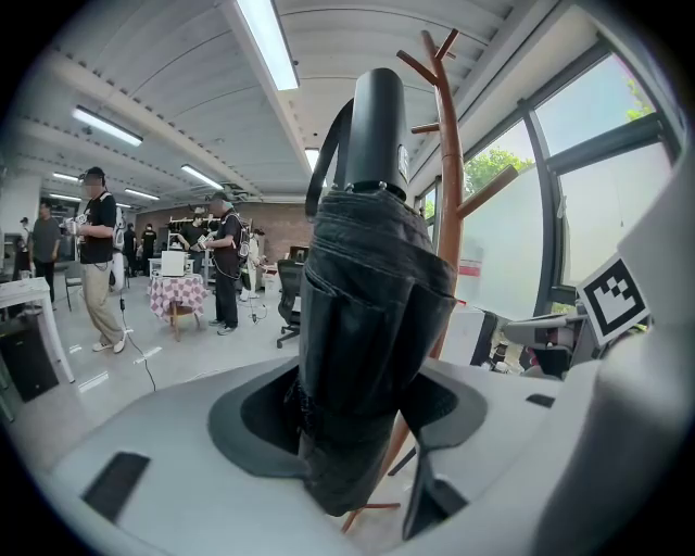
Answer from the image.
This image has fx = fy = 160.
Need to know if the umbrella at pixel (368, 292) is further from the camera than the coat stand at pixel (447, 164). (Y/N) N
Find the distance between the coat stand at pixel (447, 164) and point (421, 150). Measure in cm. roughly 251 cm
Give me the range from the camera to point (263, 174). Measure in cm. It's about 305 cm away.
